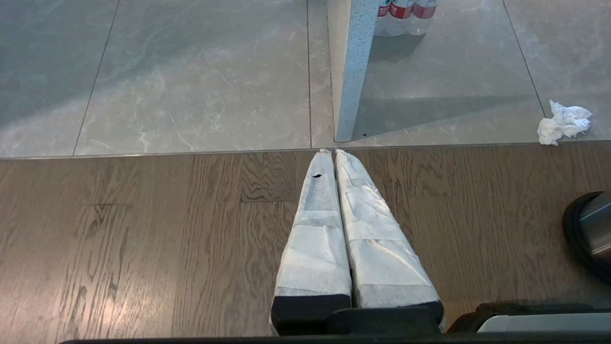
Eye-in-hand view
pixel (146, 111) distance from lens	83.4 centimeters
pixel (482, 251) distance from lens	67.5 centimeters
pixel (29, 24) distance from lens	97.3 centimeters
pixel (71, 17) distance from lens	98.1 centimeters
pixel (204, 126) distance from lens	81.1 centimeters
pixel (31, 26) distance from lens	96.7 centimeters
